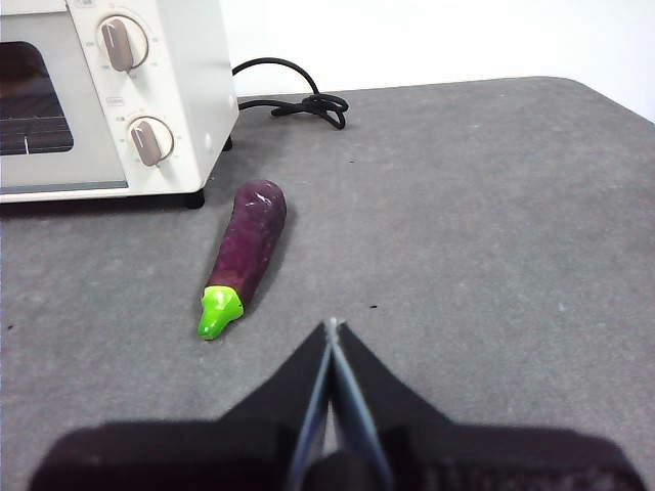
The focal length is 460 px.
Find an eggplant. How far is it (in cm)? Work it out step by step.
Location: (256, 225)
Endpoints: (218, 253), (265, 269)
Size in the image = sqrt((265 - 218)^2 + (269 - 253)^2) = 50 px
Physical size: about 3.4 cm
Distance from the camera = focal length * physical size / size in the image = 460 * 3.4 / 50 = 31.3 cm
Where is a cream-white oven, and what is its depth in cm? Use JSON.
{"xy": [119, 106], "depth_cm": 36.4}
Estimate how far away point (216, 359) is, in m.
0.28
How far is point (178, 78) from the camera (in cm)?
36.5
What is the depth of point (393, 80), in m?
0.76
